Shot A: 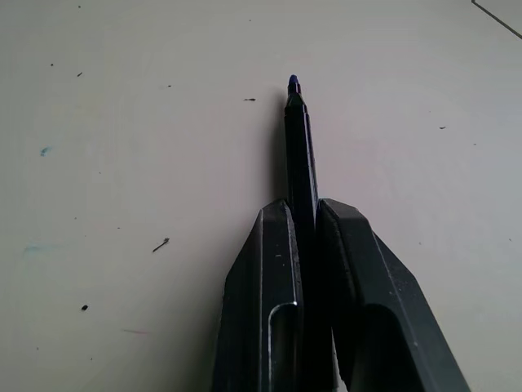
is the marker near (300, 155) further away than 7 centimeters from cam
yes
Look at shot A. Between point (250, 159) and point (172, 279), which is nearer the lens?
point (172, 279)
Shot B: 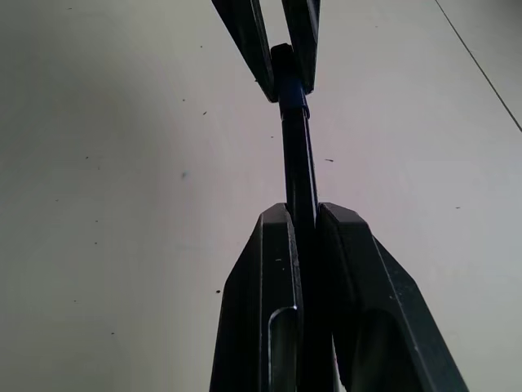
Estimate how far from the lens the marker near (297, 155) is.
9.7 centimeters
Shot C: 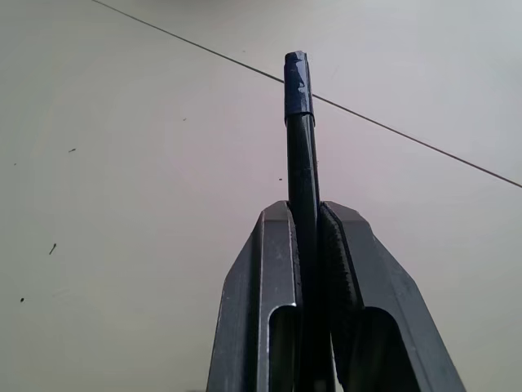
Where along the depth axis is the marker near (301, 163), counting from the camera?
9.7 centimeters
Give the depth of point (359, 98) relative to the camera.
23.9 centimeters
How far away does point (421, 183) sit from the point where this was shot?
19.9 centimeters
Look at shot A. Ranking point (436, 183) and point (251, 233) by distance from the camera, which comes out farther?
point (436, 183)
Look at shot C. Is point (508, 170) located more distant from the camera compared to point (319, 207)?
yes
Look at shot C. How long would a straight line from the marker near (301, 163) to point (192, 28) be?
25.3 centimeters
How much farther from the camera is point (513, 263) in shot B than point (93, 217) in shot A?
6.8 centimeters
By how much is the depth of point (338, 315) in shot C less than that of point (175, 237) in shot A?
3.7 centimeters
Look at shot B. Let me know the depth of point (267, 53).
10.9 centimeters
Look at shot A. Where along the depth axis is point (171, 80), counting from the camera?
14.6 centimeters
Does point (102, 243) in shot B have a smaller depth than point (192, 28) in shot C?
yes
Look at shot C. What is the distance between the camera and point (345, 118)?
22.8 centimeters
